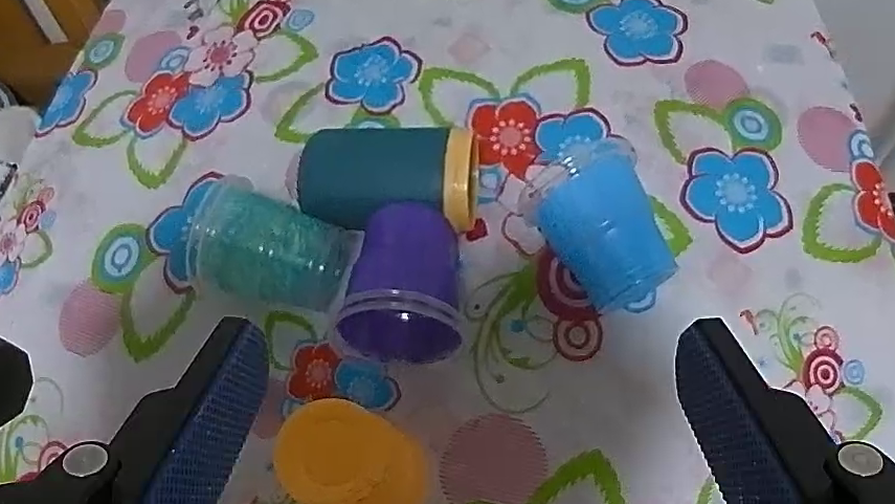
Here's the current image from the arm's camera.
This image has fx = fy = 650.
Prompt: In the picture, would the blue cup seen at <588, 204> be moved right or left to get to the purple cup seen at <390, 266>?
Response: Left.

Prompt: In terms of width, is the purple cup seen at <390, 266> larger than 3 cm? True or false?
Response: True.

